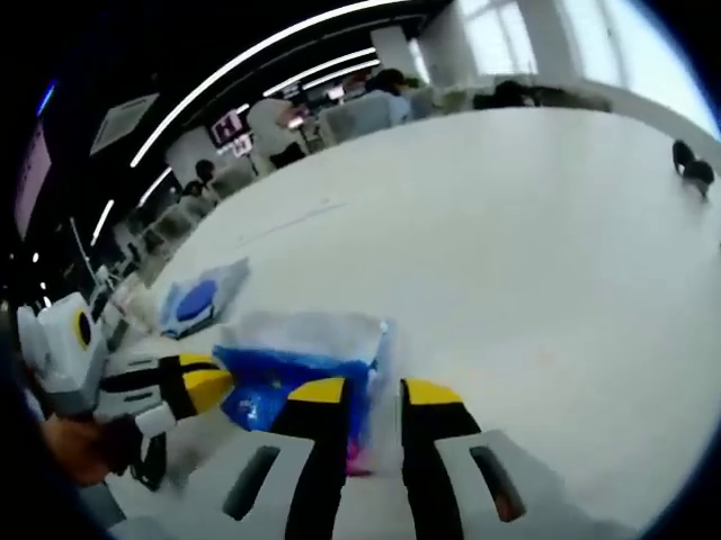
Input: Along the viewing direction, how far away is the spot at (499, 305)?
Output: 0.15 m.
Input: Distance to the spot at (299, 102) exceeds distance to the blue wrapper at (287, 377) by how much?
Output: 2.31 m.
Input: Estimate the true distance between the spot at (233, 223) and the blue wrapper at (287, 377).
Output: 0.56 m.
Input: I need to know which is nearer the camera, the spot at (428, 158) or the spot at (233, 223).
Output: The spot at (428, 158).
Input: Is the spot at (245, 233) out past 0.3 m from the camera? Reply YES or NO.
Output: YES.
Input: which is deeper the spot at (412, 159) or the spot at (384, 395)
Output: The spot at (412, 159).
